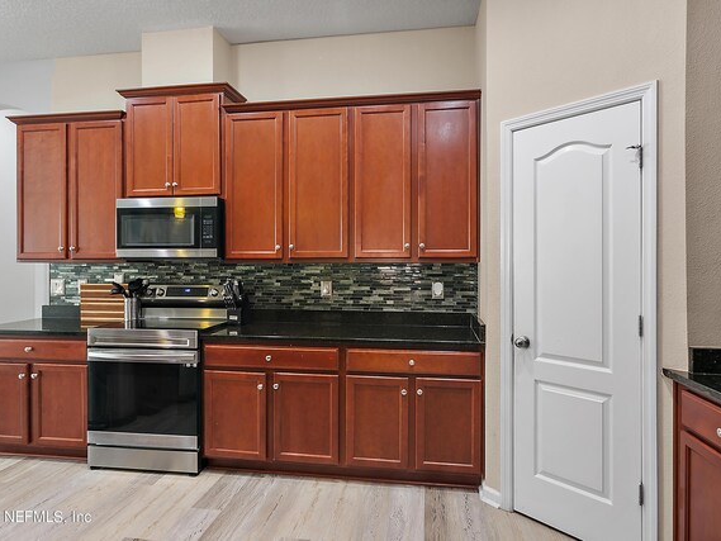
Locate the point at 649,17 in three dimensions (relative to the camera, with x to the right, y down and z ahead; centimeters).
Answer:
(121, -106, 202)

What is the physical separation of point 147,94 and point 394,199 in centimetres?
187

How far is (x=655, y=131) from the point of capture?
2002 millimetres

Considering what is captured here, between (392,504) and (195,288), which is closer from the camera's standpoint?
(392,504)

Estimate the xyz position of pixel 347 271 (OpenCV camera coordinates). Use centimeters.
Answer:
(-9, 1, 347)

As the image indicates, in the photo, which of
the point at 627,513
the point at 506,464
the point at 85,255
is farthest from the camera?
the point at 85,255

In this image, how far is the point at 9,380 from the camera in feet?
10.4

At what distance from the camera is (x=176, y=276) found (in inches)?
144

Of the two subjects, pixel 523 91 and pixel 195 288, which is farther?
pixel 195 288

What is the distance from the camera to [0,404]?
3186 millimetres

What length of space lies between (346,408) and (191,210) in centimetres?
165

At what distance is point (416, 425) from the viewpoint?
277 cm

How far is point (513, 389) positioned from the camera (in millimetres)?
2554

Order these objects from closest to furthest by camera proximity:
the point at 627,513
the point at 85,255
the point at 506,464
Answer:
the point at 627,513, the point at 506,464, the point at 85,255

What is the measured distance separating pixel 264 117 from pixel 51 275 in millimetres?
2200

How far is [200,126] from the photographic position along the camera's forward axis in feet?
10.8

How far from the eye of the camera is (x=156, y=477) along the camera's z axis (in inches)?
116

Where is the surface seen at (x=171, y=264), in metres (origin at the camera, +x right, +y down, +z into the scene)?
(-1.43, -0.05, 3.67)

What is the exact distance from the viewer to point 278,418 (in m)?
2.90

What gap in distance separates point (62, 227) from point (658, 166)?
366 centimetres

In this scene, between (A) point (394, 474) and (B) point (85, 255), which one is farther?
(B) point (85, 255)

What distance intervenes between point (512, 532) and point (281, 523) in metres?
1.14

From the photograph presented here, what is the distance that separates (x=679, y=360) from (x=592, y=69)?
1.34 m
